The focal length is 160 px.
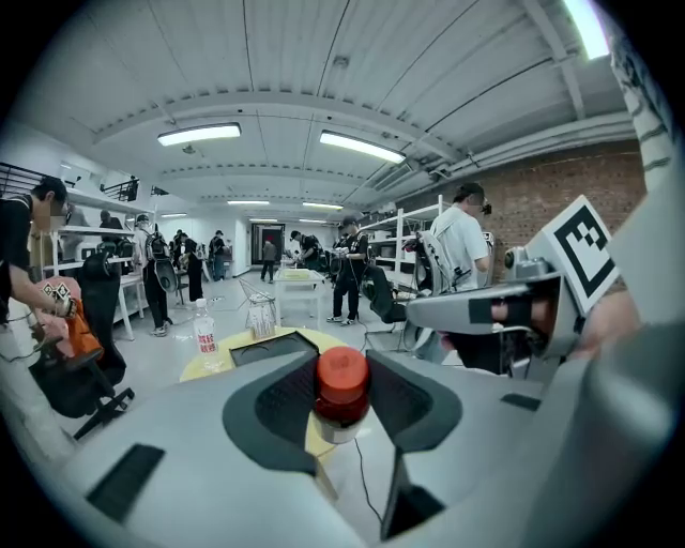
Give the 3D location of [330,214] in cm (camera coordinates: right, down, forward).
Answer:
(-38.8, -196.0, 519.8)

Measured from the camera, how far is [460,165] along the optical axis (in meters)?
1.801

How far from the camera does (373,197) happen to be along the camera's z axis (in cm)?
442.4

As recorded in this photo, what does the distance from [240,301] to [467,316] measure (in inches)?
145.64

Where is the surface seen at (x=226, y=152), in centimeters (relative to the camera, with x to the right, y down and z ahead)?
(-206.1, -216.2, 211.5)

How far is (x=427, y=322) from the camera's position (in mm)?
133

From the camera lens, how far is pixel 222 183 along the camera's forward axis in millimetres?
3251

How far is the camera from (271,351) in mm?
441

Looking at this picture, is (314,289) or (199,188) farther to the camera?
(199,188)

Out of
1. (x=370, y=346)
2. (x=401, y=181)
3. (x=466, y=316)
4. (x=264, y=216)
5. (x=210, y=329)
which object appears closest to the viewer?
(x=466, y=316)

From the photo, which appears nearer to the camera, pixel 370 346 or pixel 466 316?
pixel 466 316

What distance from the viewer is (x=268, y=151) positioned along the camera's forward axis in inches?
91.36

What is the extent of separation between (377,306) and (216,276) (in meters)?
5.133

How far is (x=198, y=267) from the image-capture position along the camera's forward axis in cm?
253.8

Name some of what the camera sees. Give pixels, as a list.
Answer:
- cap [343, 374]

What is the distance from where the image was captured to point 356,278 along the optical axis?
2376mm

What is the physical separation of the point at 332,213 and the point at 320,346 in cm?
511.6

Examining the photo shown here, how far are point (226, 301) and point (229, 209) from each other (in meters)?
3.488
